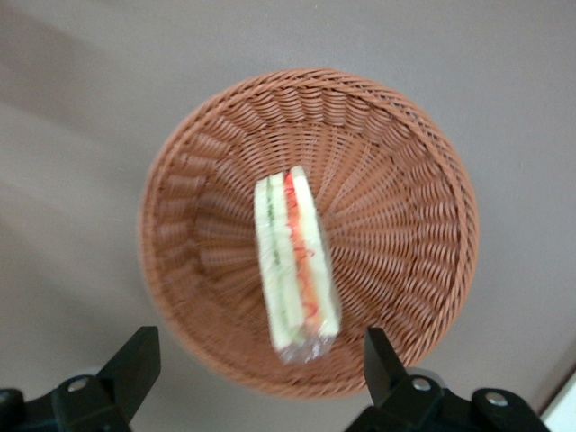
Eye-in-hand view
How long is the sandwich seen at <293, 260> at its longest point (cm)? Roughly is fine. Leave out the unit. 15
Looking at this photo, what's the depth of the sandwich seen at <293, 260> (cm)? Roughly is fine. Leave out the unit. 26
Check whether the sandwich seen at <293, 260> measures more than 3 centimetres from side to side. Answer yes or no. Yes
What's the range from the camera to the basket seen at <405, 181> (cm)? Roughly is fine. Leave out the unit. 33
